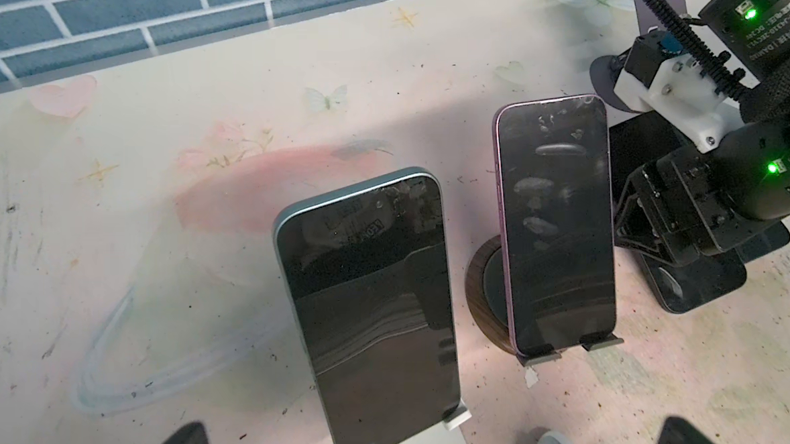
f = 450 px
**how much to nudge the hand left or right for the dark phone near <701, 282>
[cm] Count right as positive.**
+21.6

**How far ahead along the tool axis is the purple phone near <558, 220> from the TCP? [cm]**
16.4

**How far in front of the tool tip does the dark phone near <701, 282> sit along the gripper's pointing direction, ignoring sideways offset? [cm]**
22.0

**How much farther forward along the gripper's axis is the round wooden stand near <490, 288> than the fingertips? [cm]**
19.5

**What's the z-distance of the teal phone near <371, 316> from the camera? [cm]**
20.0

**Relative to the gripper, how far over to the left or right is the round wooden stand near <490, 288>? [cm] Count right as positive.**
+4.3

**From the wrist camera, does the teal phone near <371, 316> show up left or right of the gripper?**
left

**Where does the purple phone near <558, 220> sit, left or right, with respect to the gripper?**
right

